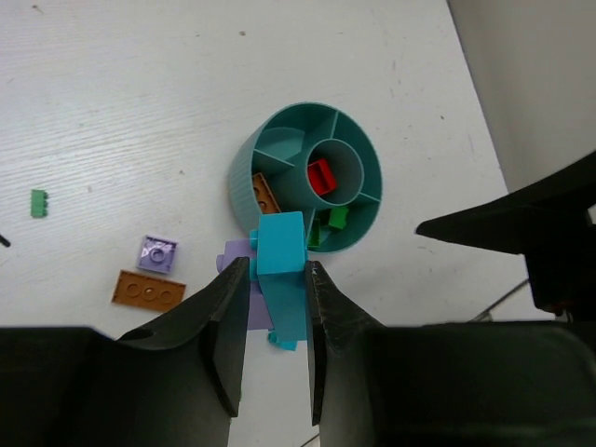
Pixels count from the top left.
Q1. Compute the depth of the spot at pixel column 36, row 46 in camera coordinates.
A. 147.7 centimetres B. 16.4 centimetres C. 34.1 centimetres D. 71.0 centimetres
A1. C

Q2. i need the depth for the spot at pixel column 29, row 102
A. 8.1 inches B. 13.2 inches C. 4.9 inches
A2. B

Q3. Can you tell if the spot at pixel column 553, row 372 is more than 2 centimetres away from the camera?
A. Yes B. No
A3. A

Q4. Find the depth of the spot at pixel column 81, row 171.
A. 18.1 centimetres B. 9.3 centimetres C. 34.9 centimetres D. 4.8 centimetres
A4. C

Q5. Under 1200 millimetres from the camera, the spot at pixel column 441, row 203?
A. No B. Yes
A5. B

